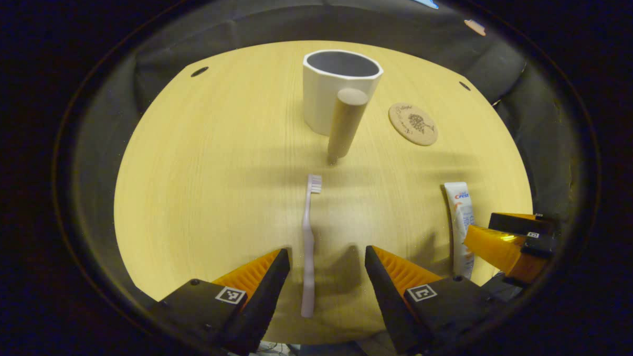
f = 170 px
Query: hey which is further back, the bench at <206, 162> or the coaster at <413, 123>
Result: The coaster
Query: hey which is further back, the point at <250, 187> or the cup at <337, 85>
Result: The point at <250, 187>
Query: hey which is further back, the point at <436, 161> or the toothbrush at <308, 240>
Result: The point at <436, 161>
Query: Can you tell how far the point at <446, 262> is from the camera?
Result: 0.155 m
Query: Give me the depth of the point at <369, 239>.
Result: 0.167 m
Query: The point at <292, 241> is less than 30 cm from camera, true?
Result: Yes
